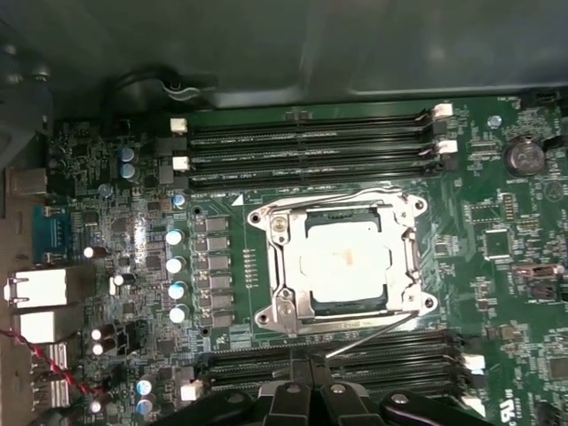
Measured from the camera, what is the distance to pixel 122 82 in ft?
0.511

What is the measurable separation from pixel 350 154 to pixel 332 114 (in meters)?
0.026

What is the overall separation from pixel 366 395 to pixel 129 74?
0.522 ft

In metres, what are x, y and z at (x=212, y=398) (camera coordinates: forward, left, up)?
(0.101, 0.021, -0.053)

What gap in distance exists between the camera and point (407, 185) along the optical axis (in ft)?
0.664

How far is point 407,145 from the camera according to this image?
0.202 metres

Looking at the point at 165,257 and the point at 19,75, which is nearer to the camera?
the point at 19,75

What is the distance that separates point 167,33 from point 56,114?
0.322 ft

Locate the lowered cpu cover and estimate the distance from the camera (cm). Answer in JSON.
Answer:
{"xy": [277, 232], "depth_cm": 19.3}

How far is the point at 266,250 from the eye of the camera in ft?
0.644

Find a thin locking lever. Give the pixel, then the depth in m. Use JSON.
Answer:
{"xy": [373, 335], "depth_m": 0.195}

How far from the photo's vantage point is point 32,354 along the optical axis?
0.562 feet

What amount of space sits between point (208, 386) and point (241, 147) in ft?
0.418

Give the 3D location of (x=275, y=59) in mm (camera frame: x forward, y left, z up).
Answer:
(157, 4, 71)

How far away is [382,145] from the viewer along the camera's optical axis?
0.201 meters

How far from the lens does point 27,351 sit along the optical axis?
168 millimetres

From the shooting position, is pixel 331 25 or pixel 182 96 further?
pixel 182 96

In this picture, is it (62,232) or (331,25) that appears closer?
(331,25)

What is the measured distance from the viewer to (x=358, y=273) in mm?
191
